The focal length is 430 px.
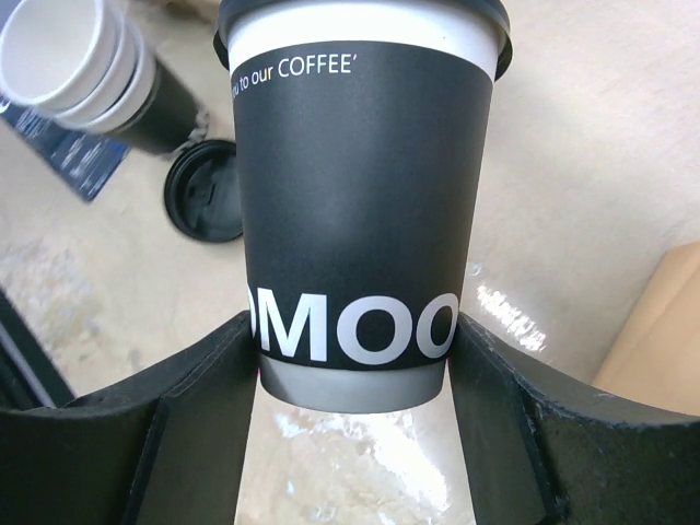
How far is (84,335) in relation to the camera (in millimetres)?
412

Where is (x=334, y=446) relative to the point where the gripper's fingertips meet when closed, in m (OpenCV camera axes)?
(-0.018, 0.120, 0.184)

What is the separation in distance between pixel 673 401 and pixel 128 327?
0.41 meters

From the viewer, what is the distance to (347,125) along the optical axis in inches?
3.94

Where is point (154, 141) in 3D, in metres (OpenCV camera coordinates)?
(-0.168, -0.105, 0.352)

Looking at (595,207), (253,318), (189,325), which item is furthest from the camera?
(189,325)

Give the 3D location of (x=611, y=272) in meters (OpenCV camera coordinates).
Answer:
(0.178, 0.003, 0.299)

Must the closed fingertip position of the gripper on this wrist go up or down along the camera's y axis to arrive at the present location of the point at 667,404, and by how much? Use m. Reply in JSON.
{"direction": "down", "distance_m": 0.038}

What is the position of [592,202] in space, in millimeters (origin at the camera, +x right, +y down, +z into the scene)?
(169, -48, 309)

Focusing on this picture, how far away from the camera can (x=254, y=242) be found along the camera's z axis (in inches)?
4.65

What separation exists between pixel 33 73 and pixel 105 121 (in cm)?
4.8

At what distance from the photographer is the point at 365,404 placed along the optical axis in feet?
0.38

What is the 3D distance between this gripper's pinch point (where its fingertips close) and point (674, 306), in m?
0.18

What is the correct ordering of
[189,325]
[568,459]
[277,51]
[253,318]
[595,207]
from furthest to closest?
1. [189,325]
2. [595,207]
3. [253,318]
4. [277,51]
5. [568,459]

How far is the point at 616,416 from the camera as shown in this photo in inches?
2.39

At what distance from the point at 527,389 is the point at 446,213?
1.97 inches

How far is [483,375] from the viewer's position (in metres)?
0.10

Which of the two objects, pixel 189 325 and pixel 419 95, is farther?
pixel 189 325

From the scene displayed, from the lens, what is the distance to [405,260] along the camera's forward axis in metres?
0.11

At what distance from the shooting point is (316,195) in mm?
104

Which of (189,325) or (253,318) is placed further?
(189,325)

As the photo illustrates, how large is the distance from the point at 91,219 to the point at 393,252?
43.0 centimetres

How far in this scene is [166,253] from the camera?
0.40 metres

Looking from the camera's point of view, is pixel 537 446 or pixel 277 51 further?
pixel 277 51

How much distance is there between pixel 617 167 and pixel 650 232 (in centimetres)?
5.2

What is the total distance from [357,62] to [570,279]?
10.39 inches

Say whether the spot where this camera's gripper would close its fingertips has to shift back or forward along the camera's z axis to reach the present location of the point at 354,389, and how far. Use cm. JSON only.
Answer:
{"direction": "back", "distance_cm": 3.5}
